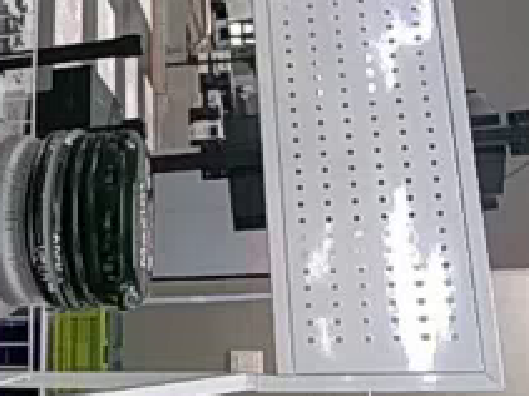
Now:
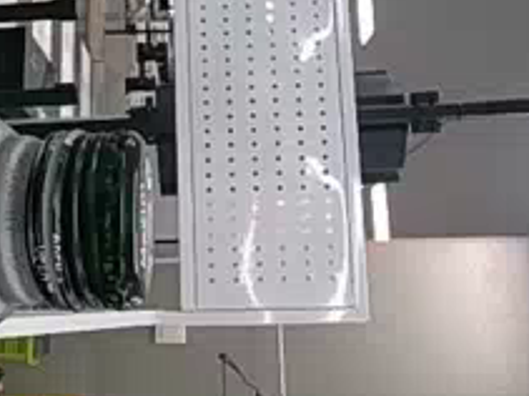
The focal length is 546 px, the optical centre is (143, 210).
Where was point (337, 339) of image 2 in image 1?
hidden
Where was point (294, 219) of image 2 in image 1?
[403, 251]
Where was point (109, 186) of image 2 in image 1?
moved
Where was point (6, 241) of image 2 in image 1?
moved
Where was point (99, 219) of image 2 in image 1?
moved
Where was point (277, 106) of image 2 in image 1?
[375, 125]
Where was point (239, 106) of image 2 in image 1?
[332, 127]
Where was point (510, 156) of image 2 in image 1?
out of view
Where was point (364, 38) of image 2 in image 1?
hidden
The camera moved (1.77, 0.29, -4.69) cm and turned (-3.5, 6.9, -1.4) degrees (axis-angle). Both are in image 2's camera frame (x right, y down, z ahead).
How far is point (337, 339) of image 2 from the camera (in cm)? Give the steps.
Same point in image 1: hidden, so can't triangulate
Depth ≈ 217.9 cm
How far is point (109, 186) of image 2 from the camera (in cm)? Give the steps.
Same point in image 1: it moved, so can't triangulate
Depth ≈ 10.9 cm
